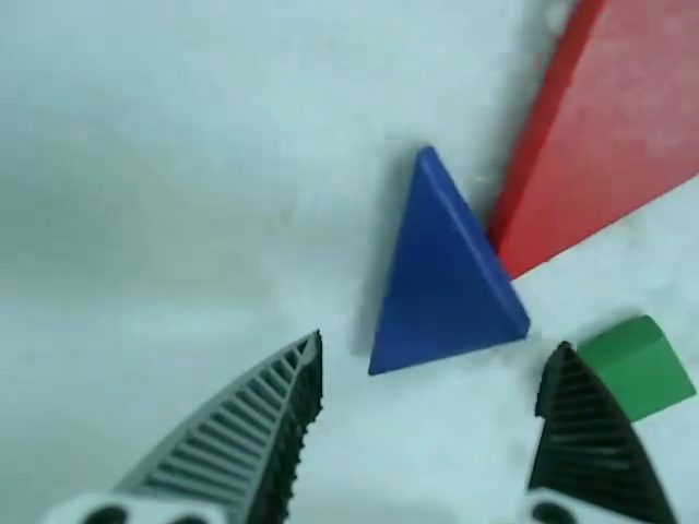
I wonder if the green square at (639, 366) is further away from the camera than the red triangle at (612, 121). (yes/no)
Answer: yes
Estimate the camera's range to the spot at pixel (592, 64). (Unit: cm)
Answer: roughly 8.9 centimeters
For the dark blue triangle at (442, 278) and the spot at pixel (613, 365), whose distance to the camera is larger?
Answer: the spot at pixel (613, 365)
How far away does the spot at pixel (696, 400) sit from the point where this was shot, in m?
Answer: roughly 0.167 meters
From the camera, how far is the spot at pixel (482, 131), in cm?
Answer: roughly 10.6 centimeters
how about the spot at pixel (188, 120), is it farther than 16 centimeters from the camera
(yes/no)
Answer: no
